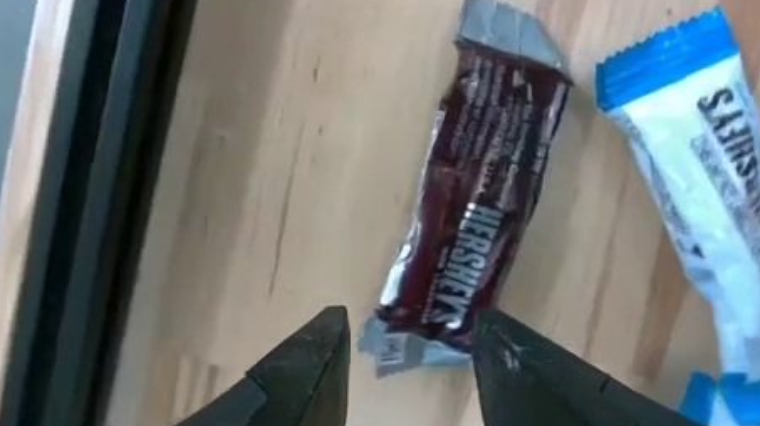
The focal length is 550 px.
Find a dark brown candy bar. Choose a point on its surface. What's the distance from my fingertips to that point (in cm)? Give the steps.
Where the fingertips would meet: pixel (418, 336), depth ≈ 11.0 cm
Dark brown candy bar: pixel (504, 101), depth ≈ 12.2 cm
Ahead = object depth - fingertip depth = 12.2 - 11.0 = 1.2 cm
Right of the fingertips ≈ 2.1 cm
Down from the fingertips ≈ -5.1 cm
Total distance = √(ahead² + right² + down²) = √(1.2² + 2.1² + (-5.1)²) = 5.6 cm
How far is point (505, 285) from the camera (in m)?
0.14
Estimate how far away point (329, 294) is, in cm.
14.3
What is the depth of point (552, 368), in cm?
7.7
